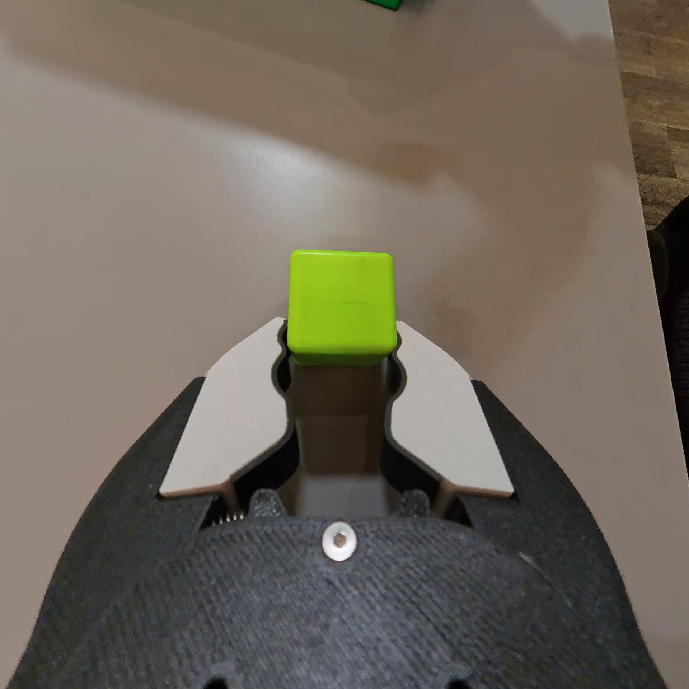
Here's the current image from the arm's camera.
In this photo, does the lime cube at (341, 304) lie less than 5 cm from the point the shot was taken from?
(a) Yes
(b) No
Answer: (b) No
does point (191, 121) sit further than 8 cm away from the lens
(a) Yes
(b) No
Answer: (a) Yes
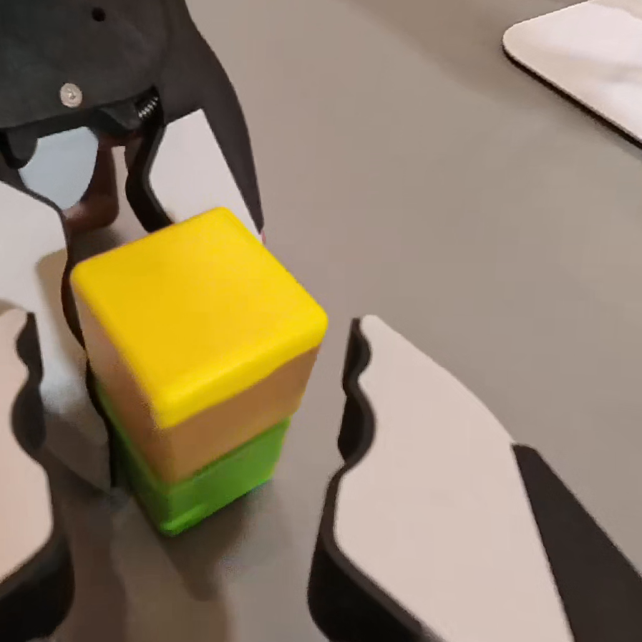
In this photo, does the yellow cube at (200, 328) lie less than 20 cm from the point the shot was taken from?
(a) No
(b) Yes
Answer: (b) Yes
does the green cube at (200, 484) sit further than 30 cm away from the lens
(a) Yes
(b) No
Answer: (b) No
